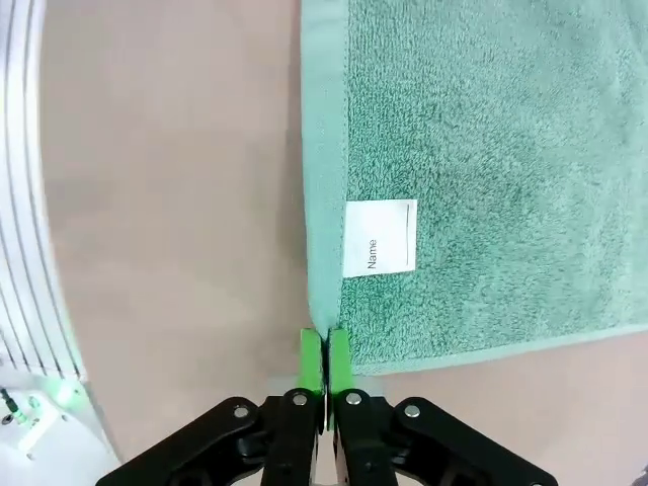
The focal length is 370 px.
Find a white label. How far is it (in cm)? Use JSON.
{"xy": [380, 238], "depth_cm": 15.2}
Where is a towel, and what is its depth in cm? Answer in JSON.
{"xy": [486, 152], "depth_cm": 14.4}
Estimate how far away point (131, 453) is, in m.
0.20
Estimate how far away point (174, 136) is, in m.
0.14
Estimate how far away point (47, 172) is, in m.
0.14
